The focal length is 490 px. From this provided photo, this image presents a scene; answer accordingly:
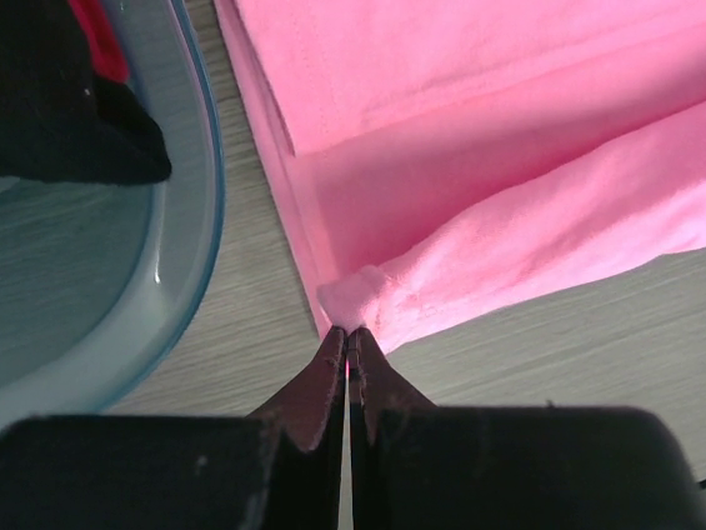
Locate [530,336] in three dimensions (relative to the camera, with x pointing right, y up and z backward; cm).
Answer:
(9.6, -3.9, -26.2)

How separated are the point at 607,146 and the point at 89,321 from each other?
22.1cm

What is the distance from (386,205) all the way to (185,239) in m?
0.105

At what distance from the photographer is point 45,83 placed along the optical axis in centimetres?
7.2

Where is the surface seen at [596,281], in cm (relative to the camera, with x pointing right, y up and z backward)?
(12.6, -0.9, -25.0)

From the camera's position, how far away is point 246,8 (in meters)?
0.147

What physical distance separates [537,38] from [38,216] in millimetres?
186

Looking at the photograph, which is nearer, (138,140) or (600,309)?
(138,140)

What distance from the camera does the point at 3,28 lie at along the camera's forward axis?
0.218 ft

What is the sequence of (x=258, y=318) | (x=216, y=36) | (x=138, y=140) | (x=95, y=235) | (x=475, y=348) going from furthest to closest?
(x=475, y=348) → (x=258, y=318) → (x=95, y=235) → (x=216, y=36) → (x=138, y=140)

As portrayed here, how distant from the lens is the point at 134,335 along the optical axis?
11.3cm

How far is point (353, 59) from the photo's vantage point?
0.163m

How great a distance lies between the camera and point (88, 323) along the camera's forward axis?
0.197 metres

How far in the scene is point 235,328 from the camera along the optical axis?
21.5cm

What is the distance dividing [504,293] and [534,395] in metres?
0.108

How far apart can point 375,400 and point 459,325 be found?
16.6 centimetres

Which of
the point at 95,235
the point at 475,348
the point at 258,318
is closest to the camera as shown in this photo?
the point at 95,235

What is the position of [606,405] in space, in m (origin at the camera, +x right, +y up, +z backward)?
(0.170, -0.094, -0.322)

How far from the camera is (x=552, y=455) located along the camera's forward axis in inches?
1.24

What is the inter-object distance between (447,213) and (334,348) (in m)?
0.101

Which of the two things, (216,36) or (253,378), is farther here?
(253,378)

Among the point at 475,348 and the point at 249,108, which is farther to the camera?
the point at 475,348

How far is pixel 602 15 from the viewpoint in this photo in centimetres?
17.4
